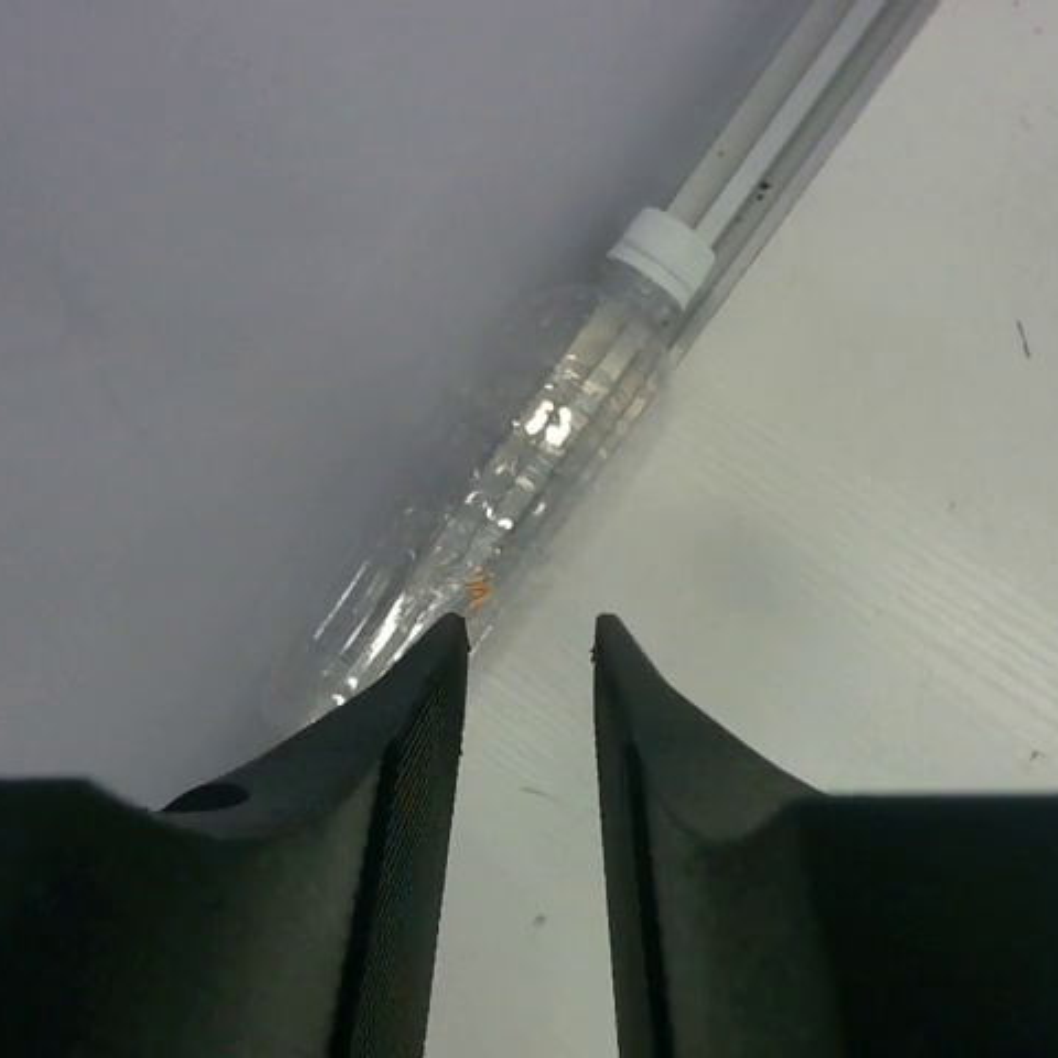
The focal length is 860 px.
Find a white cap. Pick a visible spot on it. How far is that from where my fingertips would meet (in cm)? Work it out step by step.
Where the fingertips would meet: at (519, 678), depth ≈ 14.8 cm
White cap: at (664, 247), depth ≈ 28.8 cm
Forward = object depth − fingertip depth = 28.8 − 14.8 = 14.0 cm
Right of the fingertips ≈ 4.1 cm
Down from the fingertips ≈ -12.1 cm
Straight-line distance = √(forward² + right² + down²) = √(14.0² + 4.1² + (-12.1)²) = 19.0 cm
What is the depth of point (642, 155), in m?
0.297
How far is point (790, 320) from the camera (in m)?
0.299
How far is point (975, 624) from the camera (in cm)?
29.1
